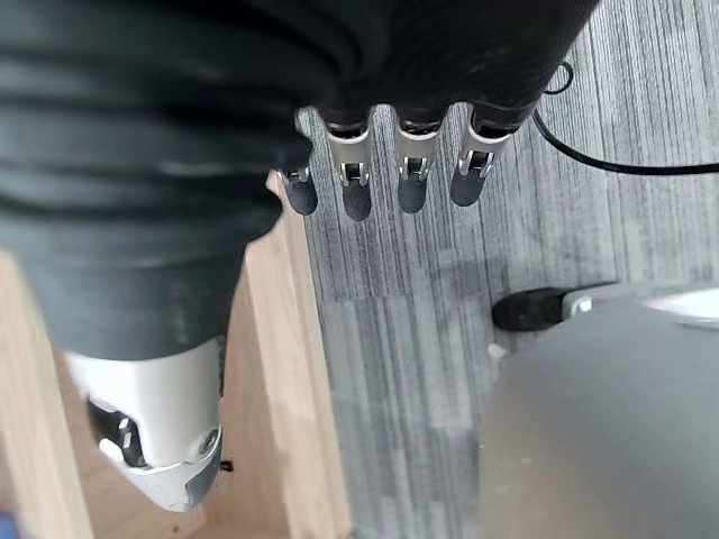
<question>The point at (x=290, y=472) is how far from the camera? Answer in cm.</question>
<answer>about 68.2 cm</answer>
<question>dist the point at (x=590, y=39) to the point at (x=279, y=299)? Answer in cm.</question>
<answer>about 62.8 cm</answer>
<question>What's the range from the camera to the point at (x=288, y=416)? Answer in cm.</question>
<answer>about 67.7 cm</answer>
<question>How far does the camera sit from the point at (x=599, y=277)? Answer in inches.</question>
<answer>about 20.3 in</answer>
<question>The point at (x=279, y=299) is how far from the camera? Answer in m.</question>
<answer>about 0.668 m</answer>
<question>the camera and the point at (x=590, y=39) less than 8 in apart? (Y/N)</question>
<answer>N</answer>
